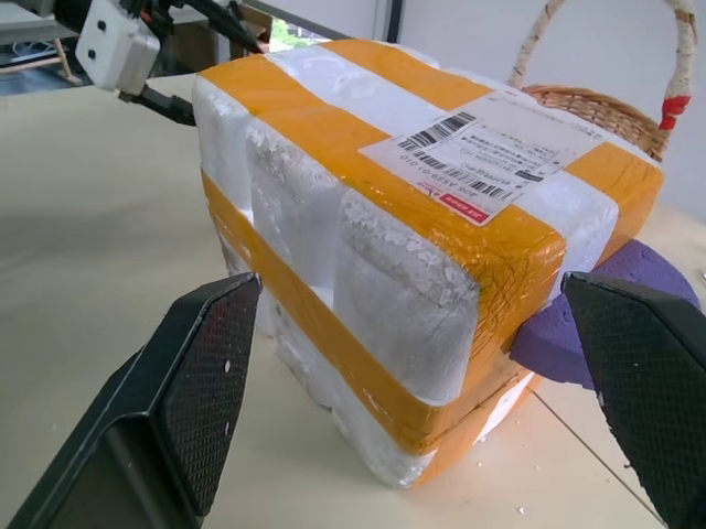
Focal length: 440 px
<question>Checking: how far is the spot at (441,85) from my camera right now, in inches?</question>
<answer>Somewhere near 9.8 inches.</answer>
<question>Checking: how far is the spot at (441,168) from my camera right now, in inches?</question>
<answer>Somewhere near 6.8 inches.</answer>
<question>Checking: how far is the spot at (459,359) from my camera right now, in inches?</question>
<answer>Somewhere near 5.8 inches.</answer>
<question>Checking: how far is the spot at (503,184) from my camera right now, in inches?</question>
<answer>Somewhere near 6.5 inches.</answer>
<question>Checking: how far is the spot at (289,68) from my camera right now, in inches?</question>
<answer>Somewhere near 9.8 inches.</answer>
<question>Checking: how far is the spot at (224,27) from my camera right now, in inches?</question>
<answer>Somewhere near 10.9 inches.</answer>
